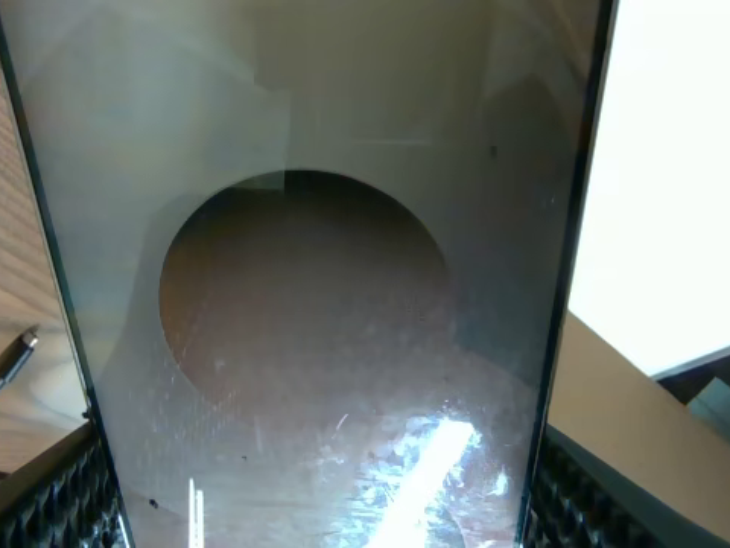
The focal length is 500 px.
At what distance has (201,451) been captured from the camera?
8.3 cm

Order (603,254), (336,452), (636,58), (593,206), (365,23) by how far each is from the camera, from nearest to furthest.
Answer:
(365,23)
(336,452)
(636,58)
(593,206)
(603,254)

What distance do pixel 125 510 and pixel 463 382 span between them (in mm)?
66

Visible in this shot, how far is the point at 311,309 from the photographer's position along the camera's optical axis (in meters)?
0.075

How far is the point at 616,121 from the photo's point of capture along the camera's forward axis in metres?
0.582

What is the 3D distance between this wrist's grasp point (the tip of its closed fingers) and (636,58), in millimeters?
549

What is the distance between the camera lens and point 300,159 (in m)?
0.067

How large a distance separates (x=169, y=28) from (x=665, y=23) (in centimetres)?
52.4

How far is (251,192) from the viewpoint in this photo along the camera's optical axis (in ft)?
0.225

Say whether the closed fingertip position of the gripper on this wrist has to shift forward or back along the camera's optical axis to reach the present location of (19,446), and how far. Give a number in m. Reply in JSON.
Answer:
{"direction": "forward", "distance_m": 0.255}

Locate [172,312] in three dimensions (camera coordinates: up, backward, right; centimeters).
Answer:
(-0.6, -7.4, -3.0)

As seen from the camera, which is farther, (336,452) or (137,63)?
(336,452)

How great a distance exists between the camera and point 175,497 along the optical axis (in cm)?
8.6

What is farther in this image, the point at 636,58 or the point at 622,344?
the point at 622,344

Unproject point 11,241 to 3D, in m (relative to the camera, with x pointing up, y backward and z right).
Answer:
(0.016, -0.224, -0.169)

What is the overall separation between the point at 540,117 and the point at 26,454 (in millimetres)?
442

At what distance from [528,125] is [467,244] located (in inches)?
0.69

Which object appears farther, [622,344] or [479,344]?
[622,344]

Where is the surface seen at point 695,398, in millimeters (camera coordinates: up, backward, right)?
(-223, -921, 591)

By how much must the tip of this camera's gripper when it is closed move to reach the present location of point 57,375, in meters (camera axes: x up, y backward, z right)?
(-0.035, -0.226, -0.202)

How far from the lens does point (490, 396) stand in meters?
0.080

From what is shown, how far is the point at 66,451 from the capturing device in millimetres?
74

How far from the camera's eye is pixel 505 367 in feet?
0.257

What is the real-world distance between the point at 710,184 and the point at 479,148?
1.985ft

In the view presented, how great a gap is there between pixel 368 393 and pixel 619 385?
3.308ft

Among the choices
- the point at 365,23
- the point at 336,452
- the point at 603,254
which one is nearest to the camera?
the point at 365,23

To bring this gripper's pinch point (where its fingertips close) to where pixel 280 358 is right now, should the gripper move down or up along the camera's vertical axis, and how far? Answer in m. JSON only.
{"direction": "up", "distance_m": 0.021}
